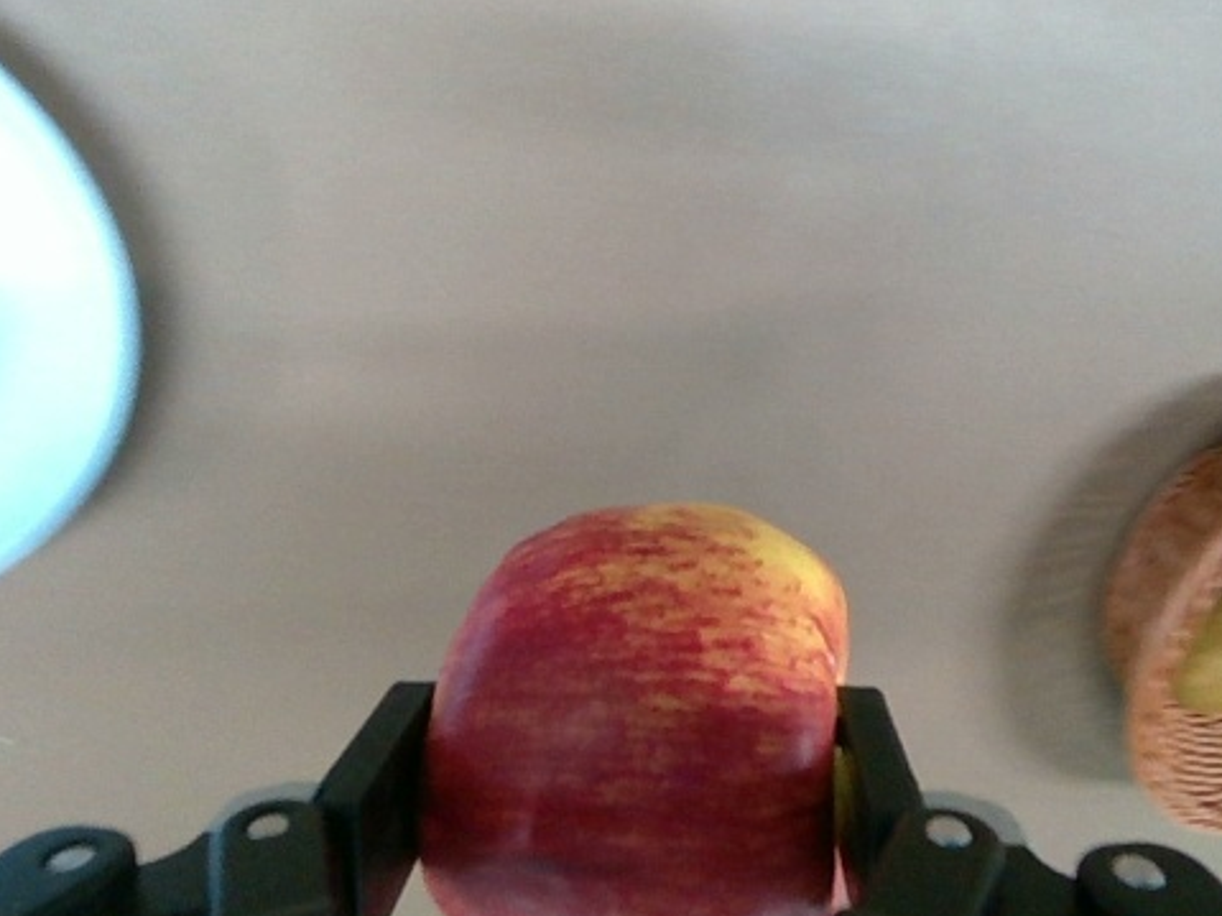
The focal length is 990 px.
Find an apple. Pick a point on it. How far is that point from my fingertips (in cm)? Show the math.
Where the fingertips would meet: at (634, 767), depth ≈ 16.4 cm
Apple: at (623, 815), depth ≈ 11.8 cm
Ahead = object depth - fingertip depth = 11.8 - 16.4 = -4.6 cm
Right of the fingertips ≈ 0.2 cm
Down from the fingertips ≈ -1.2 cm
Straight-line distance = sqrt(ahead^2 + right^2 + down^2) = sqrt((-4.6)^2 + 0.2^2 + (-1.2)^2) = 4.8 cm
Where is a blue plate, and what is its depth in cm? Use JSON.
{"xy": [6, 304], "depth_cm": 29.2}
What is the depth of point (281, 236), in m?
0.317
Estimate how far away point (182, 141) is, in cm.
29.8
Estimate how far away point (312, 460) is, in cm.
34.7
